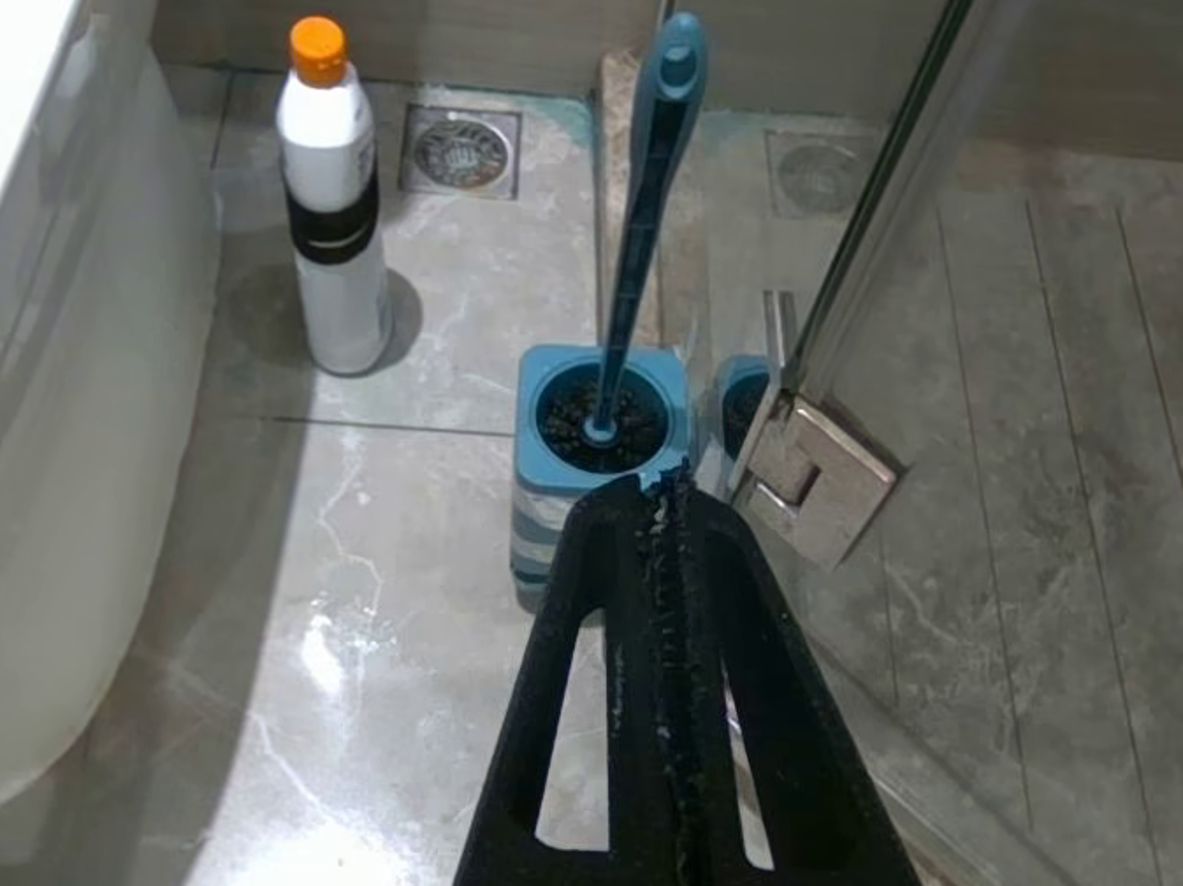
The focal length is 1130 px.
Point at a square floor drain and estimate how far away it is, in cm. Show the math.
Location: (461, 143)
Edges: (403, 148), (517, 156)
Apparent size = √((517 - 403)² + (156 - 148)²) = 114 px
Real size ≈ 9.5 cm
Depth = focal length × real size / apparent size = 1130 × 9.5 / 114 = 94.2 cm
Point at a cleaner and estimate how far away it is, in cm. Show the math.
Location: (329, 146)
Edges: (287, 200), (378, 189)
Apparent size = √((378 - 287)² + (200 - 189)²) = 92 px
Real size ≈ 5.6 cm
Depth = focal length × real size / apparent size = 1130 × 5.6 / 92 = 68.8 cm
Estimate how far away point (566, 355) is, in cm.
65.1
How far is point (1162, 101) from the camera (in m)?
0.292
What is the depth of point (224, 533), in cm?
77.8
